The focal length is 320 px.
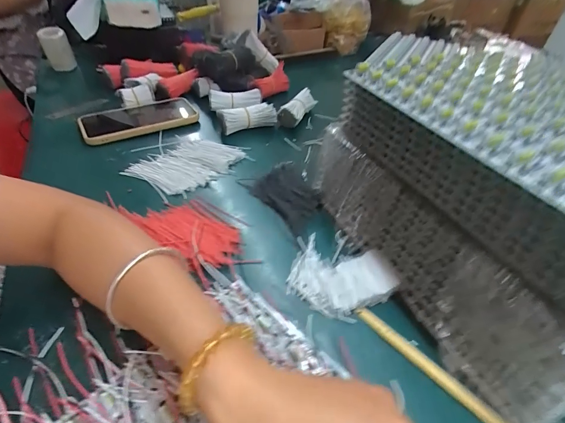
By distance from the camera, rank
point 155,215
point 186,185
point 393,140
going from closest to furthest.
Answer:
1. point 393,140
2. point 155,215
3. point 186,185

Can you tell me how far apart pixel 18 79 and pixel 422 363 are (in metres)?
1.37

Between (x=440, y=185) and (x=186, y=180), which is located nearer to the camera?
(x=440, y=185)

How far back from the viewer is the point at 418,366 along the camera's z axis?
24.7 cm

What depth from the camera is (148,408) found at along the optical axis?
0.21m

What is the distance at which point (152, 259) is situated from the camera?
8.74 inches

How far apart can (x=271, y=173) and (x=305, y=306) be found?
19.3 cm

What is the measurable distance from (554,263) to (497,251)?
3.6 centimetres

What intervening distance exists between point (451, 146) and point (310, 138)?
0.920ft

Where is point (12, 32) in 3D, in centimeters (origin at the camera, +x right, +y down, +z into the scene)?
(-83.5, -55.3, 97.5)

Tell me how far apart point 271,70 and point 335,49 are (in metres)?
0.27

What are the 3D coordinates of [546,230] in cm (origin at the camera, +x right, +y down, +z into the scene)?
(16.8, 1.2, 20.1)

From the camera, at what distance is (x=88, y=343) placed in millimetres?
228

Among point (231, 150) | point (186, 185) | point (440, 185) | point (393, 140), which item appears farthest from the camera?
point (231, 150)

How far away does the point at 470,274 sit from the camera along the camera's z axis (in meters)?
0.24

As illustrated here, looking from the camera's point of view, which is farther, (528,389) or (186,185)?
(186,185)

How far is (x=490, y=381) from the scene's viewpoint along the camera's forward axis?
0.23 metres

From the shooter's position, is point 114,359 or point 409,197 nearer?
point 114,359

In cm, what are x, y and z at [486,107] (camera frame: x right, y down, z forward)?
(17.8, -9.1, 27.6)

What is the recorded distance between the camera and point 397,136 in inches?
11.82

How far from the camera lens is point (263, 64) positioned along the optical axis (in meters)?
0.62

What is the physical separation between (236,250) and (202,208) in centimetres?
7.5

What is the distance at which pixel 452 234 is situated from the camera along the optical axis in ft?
0.83
